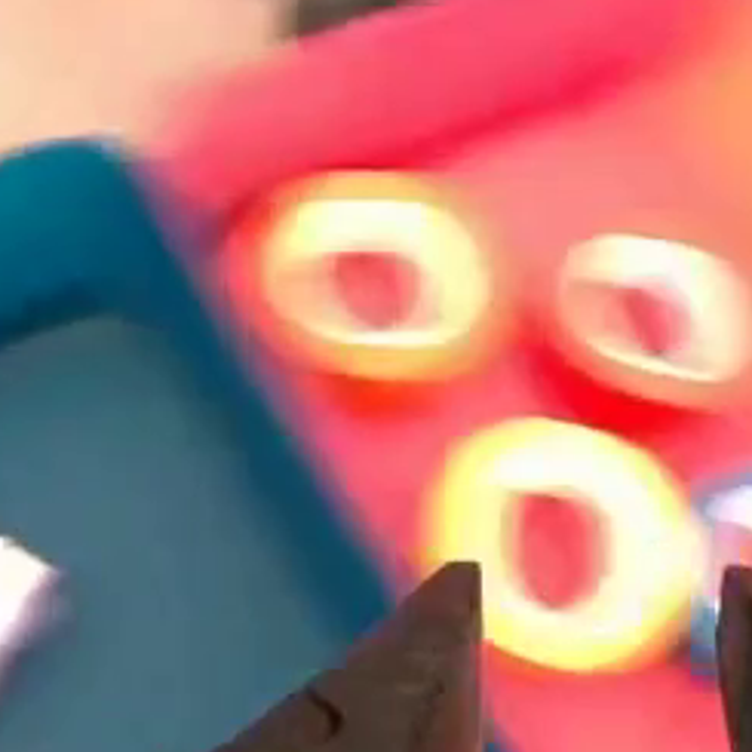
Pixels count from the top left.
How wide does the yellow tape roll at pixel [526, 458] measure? 6.9 cm
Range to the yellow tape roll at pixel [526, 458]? 25.0 cm
